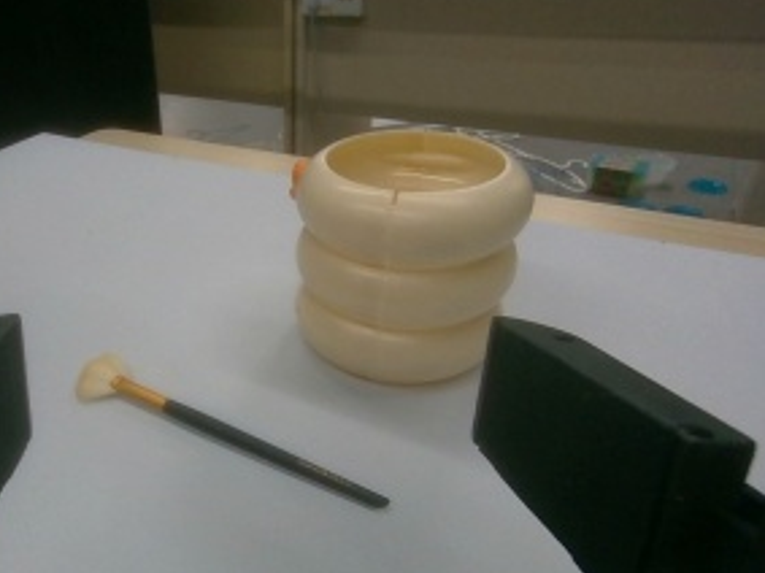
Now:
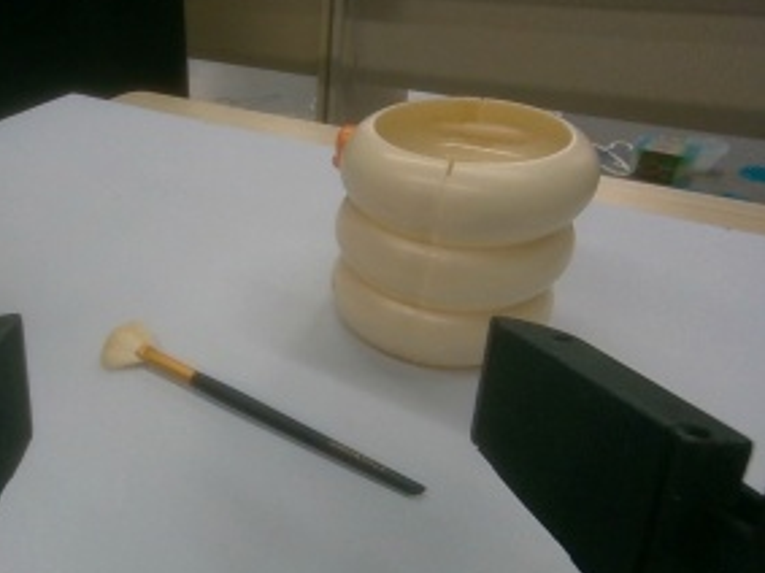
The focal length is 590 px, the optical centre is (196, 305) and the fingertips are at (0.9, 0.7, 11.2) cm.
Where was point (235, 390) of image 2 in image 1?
[206, 415]
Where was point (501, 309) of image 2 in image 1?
[454, 325]
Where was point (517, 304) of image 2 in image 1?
[468, 320]
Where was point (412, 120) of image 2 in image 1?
[361, 152]
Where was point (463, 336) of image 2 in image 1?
[420, 354]
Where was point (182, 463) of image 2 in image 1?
[158, 487]
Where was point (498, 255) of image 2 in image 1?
[446, 276]
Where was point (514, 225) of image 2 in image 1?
[458, 248]
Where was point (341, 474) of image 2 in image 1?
[310, 491]
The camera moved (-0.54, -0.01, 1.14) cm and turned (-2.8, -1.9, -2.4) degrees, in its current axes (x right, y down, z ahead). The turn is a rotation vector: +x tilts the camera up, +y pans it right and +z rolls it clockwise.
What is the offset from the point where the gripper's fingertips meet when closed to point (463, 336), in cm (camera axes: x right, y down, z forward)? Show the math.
Same point in image 1: (420, 354)
Lens distortion: small
With the camera's turn undone = (420, 354) rotated by (2.8, 1.9, 2.4) degrees = (440, 335)
Parallax in x = 440 − 463 = -23 px
Pixels from centre = 440 − 196 = 244 px
Depth = (focal length × move right − pixels from centre × move ahead) ÷ parallax = (590 × (-0.54) − 244 × 1.14) ÷ (-23) = (-318.6 − 278.16) ÷ (-23) = -596.76 ÷ (-23) = 25.9 cm
Right of the camera = (x − centre x) × depth ÷ focal length = (463 − 196) × 25.9 ÷ 590 = 11.7 cm
Down from the camera = (y − centre y) × depth ÷ focal length = (336 − 305) × 25.9 ÷ 590 = 1.4 cm
From the fingertips = (right, down, depth) − fingertips = (11.7, 1.4, 25.9) − (0.9, 0.7, 11.2) = (10.8, 0.7, 14.7) cm
Between the fingers? no
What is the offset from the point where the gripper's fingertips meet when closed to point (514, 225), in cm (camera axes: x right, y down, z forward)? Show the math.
Same point in image 1: (458, 248)
Lens distortion: small
With the camera's turn undone = (458, 248) rotated by (2.8, 1.9, 2.4) degrees = (486, 229)
Parallax in x = 486 − 514 = -28 px
Pixels from centre = 486 − 196 = 290 px
Depth = (focal length × move right − pixels from centre × move ahead) ÷ parallax = (590 × (-0.54) − 290 × 1.14) ÷ (-28) = (-318.6 − 330.6) ÷ (-28) = -649.2 ÷ (-28) = 23.2 cm
Right of the camera = (x − centre x) × depth ÷ focal length = (514 − 196) × 23.2 ÷ 590 = 12.5 cm
Down from the camera = (y − centre y) × depth ÷ focal length = (225 − 305) × 23.2 ÷ 590 = -3.1 cm
From the fingertips = (right, down, depth) − fingertips = (12.5, -3.1, 23.2) − (0.9, 0.7, 11.2) = (11.6, -3.8, 12.0) cm
Between the fingers? no
